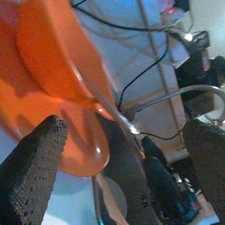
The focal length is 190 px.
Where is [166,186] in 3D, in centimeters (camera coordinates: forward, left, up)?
(22.4, -6.4, -8.7)

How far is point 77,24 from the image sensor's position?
274 millimetres

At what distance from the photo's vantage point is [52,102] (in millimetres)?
202

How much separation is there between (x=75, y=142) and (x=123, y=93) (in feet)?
1.426

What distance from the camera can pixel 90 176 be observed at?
0.221 metres

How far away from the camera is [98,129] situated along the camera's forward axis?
30.6cm

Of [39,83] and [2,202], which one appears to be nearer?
[2,202]

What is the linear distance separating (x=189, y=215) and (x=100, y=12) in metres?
0.465

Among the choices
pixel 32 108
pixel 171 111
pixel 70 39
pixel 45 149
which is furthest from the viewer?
pixel 171 111

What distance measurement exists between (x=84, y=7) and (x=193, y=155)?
1.554 ft

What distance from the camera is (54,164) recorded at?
0.270ft

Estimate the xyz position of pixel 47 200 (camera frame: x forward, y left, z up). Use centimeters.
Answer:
(7.3, 2.5, -3.4)

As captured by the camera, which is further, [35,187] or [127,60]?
[127,60]

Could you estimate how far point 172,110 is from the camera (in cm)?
74.8

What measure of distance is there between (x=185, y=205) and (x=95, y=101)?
0.538 feet

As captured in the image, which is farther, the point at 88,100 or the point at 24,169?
the point at 88,100

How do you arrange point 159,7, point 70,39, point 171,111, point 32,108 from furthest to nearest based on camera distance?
point 171,111 → point 159,7 → point 70,39 → point 32,108

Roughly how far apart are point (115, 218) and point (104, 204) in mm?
29

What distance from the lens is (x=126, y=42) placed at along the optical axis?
538 millimetres

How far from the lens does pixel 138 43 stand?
1.773 ft

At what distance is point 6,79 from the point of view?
0.141 m

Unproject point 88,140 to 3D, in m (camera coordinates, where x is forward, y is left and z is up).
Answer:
(0.257, 0.032, -0.038)

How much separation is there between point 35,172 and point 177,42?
0.567 metres
